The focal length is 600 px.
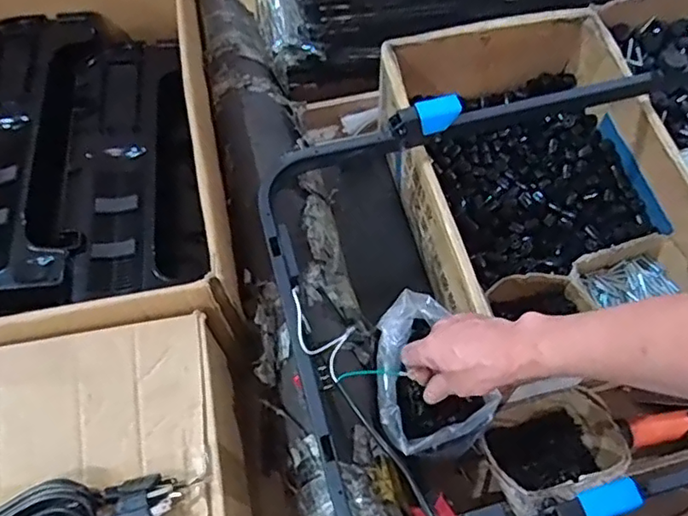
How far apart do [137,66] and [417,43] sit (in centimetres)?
42.7

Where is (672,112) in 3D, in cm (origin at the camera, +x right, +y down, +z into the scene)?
(54.0, -23.8, 98.5)

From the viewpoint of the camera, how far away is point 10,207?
0.779m

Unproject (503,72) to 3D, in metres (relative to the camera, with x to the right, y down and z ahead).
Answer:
(0.267, -0.307, 1.017)

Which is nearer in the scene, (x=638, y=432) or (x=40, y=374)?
(x=40, y=374)

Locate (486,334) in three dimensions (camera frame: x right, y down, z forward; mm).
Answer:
(142, 77, 589)

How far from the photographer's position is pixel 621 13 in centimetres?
111.2

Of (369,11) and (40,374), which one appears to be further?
(369,11)

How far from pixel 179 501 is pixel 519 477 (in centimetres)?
44.4

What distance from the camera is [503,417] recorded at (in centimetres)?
81.8

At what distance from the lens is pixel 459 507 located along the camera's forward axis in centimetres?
78.1

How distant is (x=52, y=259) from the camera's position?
73.1 cm

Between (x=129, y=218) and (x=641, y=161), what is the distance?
2.401 ft

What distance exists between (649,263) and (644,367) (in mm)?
455

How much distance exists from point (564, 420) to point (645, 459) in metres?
0.121

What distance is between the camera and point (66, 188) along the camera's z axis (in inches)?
32.18

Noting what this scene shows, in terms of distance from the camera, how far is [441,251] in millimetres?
781

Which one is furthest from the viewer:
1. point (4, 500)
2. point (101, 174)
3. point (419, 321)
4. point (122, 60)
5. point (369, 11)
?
point (369, 11)

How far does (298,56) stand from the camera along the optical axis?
1.882 metres

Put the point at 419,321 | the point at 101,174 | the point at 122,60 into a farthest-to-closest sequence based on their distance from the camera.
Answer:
the point at 122,60
the point at 101,174
the point at 419,321

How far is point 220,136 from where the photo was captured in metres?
0.842

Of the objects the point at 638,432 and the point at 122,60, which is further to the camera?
the point at 122,60

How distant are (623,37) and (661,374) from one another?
832mm
